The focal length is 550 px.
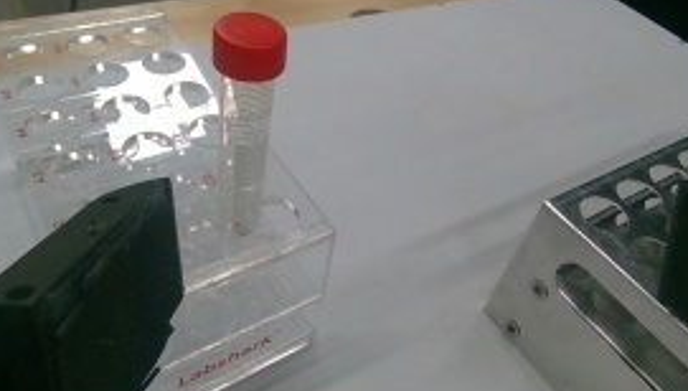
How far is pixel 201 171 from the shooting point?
19.3 cm

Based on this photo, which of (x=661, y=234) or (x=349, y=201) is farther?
(x=349, y=201)

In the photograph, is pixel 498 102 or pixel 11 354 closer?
pixel 11 354

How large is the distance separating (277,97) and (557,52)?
24.4cm

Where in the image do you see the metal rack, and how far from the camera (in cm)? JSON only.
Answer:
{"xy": [610, 311], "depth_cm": 20.1}

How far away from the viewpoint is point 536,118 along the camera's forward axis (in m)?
0.374

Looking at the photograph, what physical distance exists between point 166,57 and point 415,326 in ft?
0.521

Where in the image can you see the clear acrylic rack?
(140, 145)

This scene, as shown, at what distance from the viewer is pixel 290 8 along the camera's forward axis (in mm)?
471

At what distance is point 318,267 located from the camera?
19.2cm

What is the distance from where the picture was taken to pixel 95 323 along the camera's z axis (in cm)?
7.0

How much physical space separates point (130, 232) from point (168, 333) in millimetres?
22

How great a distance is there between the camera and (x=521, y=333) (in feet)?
0.775

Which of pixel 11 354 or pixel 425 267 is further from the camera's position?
pixel 425 267

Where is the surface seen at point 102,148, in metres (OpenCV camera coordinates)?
(-0.084, -0.016, 0.196)

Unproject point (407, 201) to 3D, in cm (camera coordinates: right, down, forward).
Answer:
(3.5, 0.3, 29.8)

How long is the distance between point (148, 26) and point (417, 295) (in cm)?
17.3

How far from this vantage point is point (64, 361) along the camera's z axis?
0.210 ft

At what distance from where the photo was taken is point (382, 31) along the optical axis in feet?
1.393
